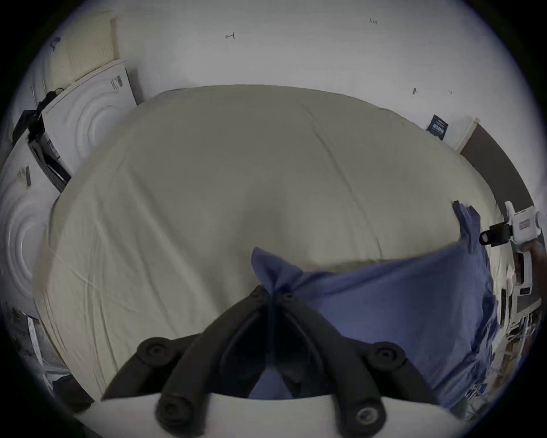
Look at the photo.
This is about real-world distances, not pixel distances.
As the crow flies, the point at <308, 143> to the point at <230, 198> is 7 inches.
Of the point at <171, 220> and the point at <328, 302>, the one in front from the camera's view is the point at <328, 302>.
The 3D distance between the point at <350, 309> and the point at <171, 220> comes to 9 inches.
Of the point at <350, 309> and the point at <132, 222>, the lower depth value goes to the point at <350, 309>.
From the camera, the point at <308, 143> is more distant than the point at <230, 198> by 3 inches.
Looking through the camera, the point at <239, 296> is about 6 inches away.
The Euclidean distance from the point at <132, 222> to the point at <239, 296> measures 8 inches.
